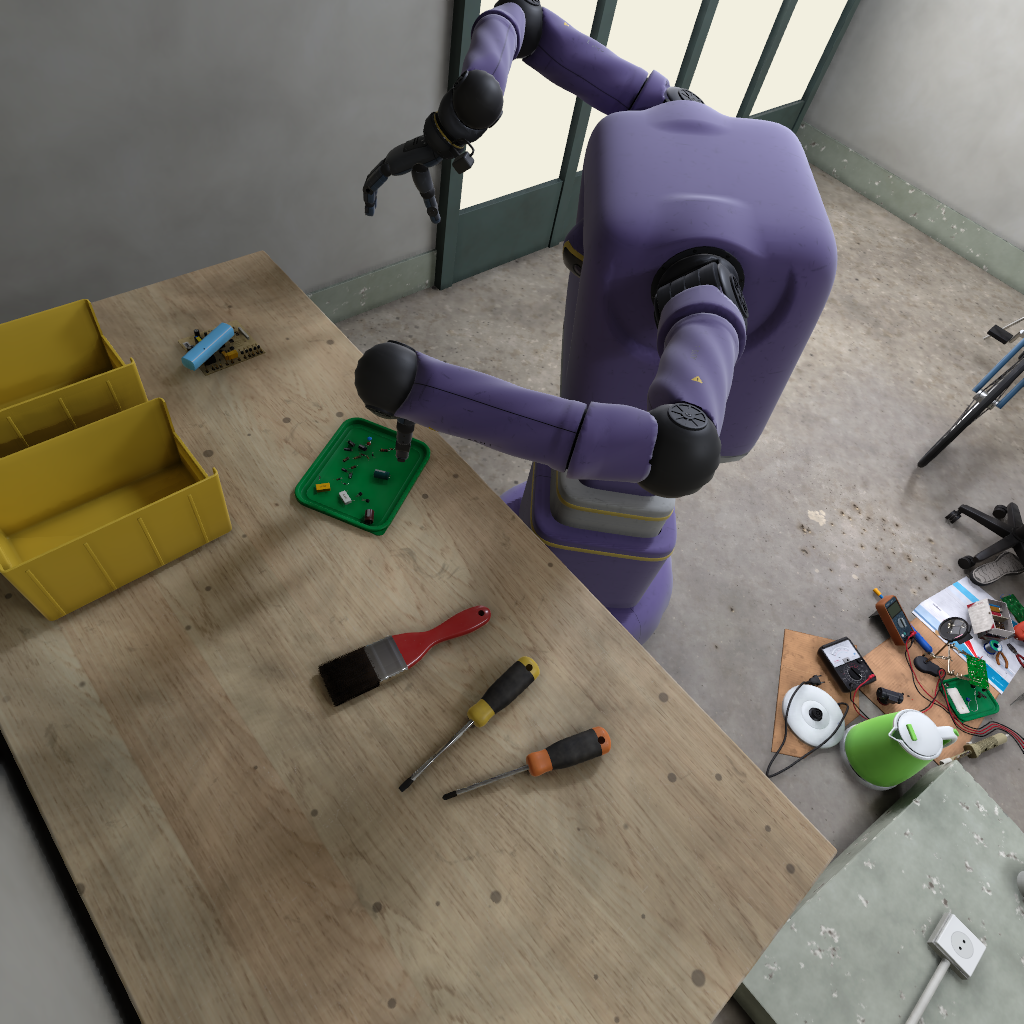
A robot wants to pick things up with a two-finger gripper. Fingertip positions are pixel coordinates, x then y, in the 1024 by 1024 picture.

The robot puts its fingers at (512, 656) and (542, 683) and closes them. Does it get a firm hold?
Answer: No

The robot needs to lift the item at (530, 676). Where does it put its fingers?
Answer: [[470, 702], [491, 728]]

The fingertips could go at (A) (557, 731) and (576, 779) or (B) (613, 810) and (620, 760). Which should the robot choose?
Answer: A

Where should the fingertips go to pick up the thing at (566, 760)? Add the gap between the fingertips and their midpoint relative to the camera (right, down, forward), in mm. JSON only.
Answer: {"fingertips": [[519, 750], [533, 789]], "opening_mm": 46, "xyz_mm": [16, 297, 780]}

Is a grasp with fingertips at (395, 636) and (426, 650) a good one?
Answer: No

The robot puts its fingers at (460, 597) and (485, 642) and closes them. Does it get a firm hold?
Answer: No

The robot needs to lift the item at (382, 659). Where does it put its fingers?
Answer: [[400, 623], [425, 671]]

